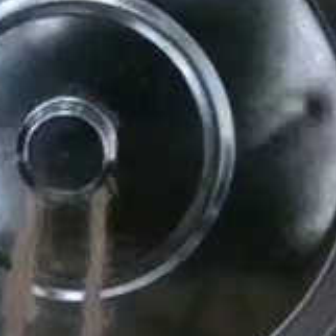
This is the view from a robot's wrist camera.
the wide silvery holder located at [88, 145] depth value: 8.1 centimetres.
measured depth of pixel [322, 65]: 8.3 centimetres.
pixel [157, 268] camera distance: 8.4 centimetres.
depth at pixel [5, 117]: 8.0 centimetres.
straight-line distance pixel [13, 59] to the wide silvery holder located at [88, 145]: 1.4 centimetres.
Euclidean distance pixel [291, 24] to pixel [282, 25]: 0.1 centimetres.
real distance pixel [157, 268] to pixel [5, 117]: 2.6 centimetres.
